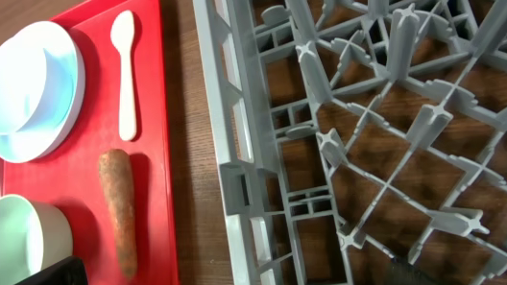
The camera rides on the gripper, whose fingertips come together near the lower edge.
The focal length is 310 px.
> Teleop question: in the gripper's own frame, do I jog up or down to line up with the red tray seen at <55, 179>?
down
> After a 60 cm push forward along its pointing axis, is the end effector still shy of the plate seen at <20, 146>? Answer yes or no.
No.
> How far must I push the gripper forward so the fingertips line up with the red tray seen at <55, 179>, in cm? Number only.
26.2
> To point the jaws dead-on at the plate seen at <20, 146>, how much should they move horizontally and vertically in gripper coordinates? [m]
left: 0.270 and down: 0.076
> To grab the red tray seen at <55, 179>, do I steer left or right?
left
